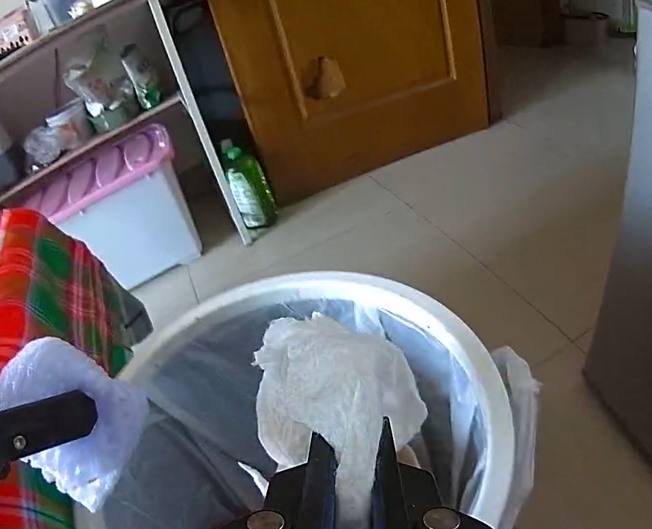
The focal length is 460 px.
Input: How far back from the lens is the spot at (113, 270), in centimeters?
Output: 115.4cm
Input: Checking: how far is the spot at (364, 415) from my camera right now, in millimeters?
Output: 111mm
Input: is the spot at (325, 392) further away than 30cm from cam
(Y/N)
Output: N
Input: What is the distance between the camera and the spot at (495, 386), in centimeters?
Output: 20.5cm
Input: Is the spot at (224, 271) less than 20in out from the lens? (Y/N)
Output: N
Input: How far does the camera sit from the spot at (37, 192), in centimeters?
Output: 117.1cm
